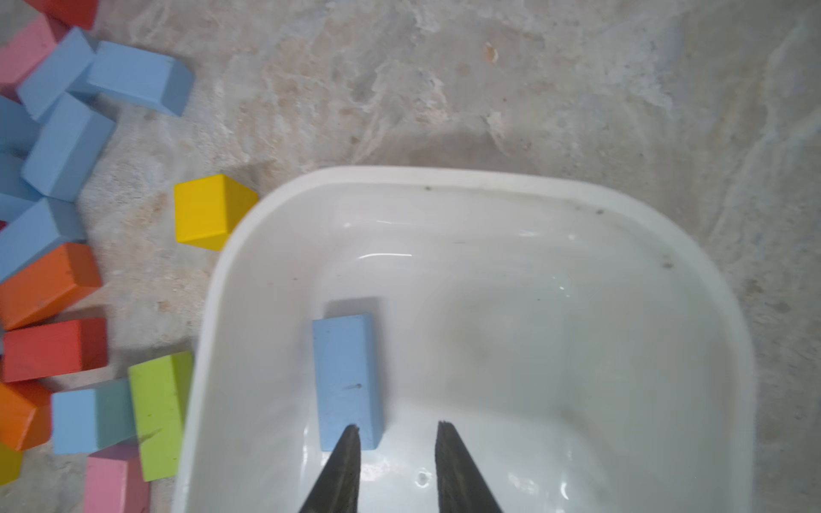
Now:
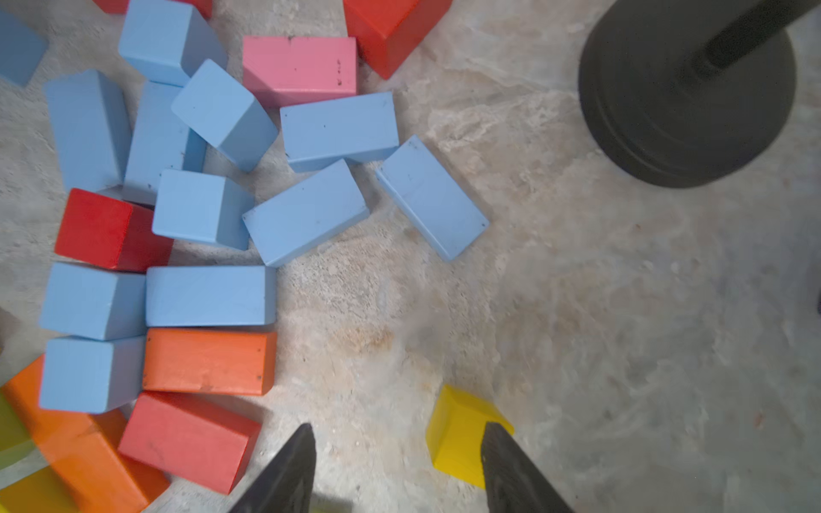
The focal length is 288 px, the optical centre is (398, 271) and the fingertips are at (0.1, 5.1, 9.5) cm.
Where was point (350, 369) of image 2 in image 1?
[147, 239]
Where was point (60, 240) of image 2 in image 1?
out of view
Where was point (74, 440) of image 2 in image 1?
out of view
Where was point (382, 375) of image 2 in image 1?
[171, 228]
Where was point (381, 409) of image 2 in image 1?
[181, 253]
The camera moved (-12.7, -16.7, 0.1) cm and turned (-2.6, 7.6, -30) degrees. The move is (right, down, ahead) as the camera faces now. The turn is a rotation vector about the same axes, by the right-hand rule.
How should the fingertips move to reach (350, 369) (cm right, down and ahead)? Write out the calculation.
Same point in image 1: (147, 239)
Lens distortion: small
Without the rotation = (147, 239) rotated by (2.6, -7.6, 30) degrees = (131, 71)
Shift in y = 71 - 369 = -298 px
Pixels from centre = 71 - 271 = -200 px
Depth = (focal length × move down - pixels from centre × move ahead) / shift = (288 × (-16.7) - (-200) × 0.1) / (-298) = (-4809.6 - (-20)) / (-298) = -4789.6 / (-298) = 16.1 cm
Right of the camera ≈ -2.7 cm
Down from the camera ≈ 5.1 cm
Offset = (right, down, depth) - fingertips = (-2.7, 5.1, 16.1) - (0.1, 5.1, 9.5) = (-2.8, 0.0, 6.6) cm
Would closing now pinch that exact spot? no
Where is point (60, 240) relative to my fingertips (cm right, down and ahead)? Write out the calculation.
Same point in image 1: out of view, so can't triangulate
Estimated depth ≈ 13.9 cm
Right of the camera = (x - centre x) × depth / focal length = (60 - 398) × 13.9 / 288 = -16.3 cm
Down from the camera = (y - centre y) × depth / focal length = (240 - 271) × 13.9 / 288 = -1.5 cm
Offset = (right, down, depth) - fingertips = (-16.3, -1.5, 13.9) - (0.1, 5.1, 9.5) = (-16.4, -6.6, 4.4) cm
Would closing now pinch that exact spot? no
